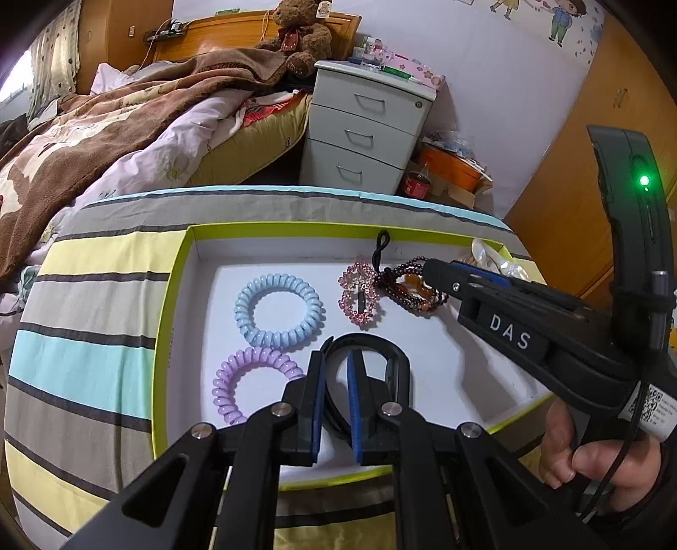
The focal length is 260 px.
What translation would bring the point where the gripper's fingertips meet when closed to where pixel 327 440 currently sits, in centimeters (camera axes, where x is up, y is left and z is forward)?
(-4.5, 0.4, -0.7)

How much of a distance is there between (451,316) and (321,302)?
0.10m

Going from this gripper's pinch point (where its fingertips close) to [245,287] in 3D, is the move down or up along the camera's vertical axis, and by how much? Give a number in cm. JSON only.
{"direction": "up", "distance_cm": 3.7}

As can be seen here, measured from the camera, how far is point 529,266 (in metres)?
0.27

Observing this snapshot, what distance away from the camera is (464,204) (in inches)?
38.25

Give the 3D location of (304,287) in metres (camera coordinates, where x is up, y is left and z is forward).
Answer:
(0.002, 0.020, 0.170)

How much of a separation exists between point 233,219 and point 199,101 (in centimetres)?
53.0

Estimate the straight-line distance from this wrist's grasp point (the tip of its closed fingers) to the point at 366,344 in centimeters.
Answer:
3.0

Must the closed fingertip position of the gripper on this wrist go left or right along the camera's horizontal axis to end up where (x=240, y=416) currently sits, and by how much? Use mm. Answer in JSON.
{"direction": "left", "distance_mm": 49}

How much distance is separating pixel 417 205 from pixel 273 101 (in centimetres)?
73.0

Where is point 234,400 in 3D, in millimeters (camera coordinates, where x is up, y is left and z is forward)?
(-59, 54, 124)

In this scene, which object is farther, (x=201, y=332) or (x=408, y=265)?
(x=408, y=265)

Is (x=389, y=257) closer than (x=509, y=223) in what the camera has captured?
Yes

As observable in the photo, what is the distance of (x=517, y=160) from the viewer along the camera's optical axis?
0.94 metres

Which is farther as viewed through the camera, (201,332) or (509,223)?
(509,223)

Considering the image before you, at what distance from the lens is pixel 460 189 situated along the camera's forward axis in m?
0.97

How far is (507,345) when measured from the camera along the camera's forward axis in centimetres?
7.4

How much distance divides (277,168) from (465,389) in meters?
1.10

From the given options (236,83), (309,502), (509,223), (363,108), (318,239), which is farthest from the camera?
(509,223)

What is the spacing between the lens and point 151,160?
33.6cm

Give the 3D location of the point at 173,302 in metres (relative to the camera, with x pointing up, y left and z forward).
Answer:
(-0.006, 0.090, 0.126)

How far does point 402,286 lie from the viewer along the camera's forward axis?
0.614ft

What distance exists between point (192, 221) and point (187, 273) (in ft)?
0.24

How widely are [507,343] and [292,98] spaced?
3.169 feet

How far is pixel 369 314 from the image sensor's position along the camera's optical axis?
0.568 ft

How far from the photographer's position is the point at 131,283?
14.9cm

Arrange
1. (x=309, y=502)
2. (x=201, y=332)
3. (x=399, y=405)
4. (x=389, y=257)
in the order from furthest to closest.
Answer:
(x=389, y=257) → (x=201, y=332) → (x=309, y=502) → (x=399, y=405)
